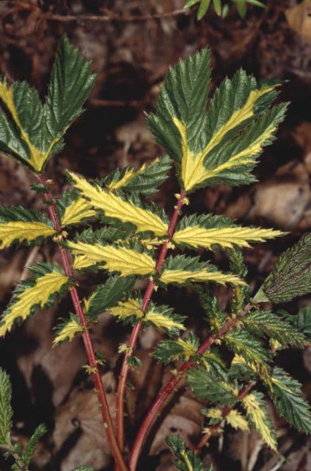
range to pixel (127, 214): 344 mm
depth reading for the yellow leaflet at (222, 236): 350 mm
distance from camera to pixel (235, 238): 347 mm
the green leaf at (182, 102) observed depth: 348 mm
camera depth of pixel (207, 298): 374 mm
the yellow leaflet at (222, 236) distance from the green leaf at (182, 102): 69 mm
